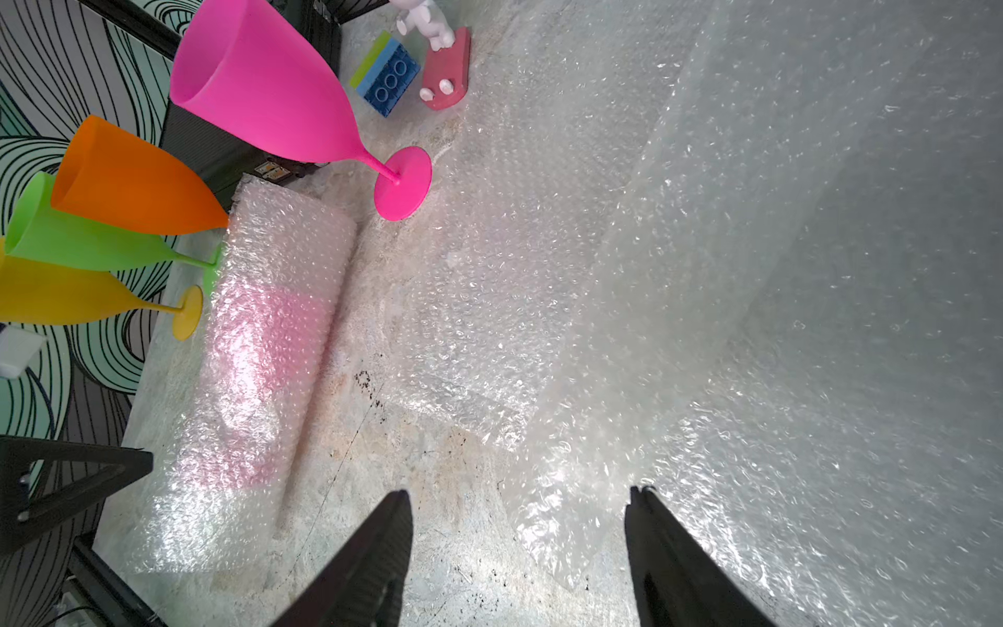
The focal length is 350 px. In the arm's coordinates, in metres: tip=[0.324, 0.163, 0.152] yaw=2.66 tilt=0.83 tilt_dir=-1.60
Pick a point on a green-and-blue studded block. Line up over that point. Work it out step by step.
Green-and-blue studded block: at (386, 73)
Going straight down, the gripper lands at: (605, 457)
Error right in the picture ≈ -0.199 m
Error up in the picture ≈ 0.342 m
Picture right, in the arm's axes = (cos(yaw), sin(yaw)) = (cos(2.66), sin(2.66)) = (-0.886, 0.463)
Picture up, in the arm's axes = (-sin(yaw), cos(yaw)) = (-0.463, -0.886)
Move = error right × picture right + error up × picture up = -0.199 × (-0.886, 0.463) + 0.342 × (-0.463, -0.886) = (0.018, -0.395) m
New position = tip + move = (0.324, 0.163) + (0.018, -0.395) = (0.342, -0.232) m
Distance to move = √(0.018² + (-0.395)²) = 0.395 m
Already lined up (within 0.02 m)? 0.395 ≥ 0.02, so no
